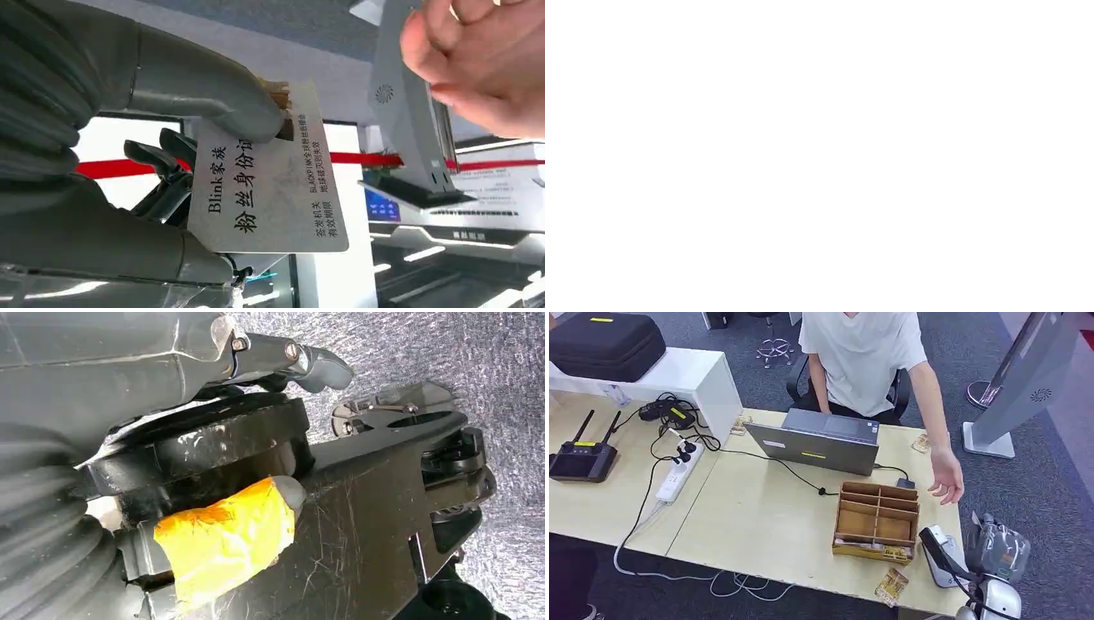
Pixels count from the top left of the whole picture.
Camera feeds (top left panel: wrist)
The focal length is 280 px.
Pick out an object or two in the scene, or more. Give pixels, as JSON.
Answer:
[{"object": "card", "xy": [269, 172]}]

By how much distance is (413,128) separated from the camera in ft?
3.881

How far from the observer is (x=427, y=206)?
1024 millimetres

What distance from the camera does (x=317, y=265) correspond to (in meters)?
3.325
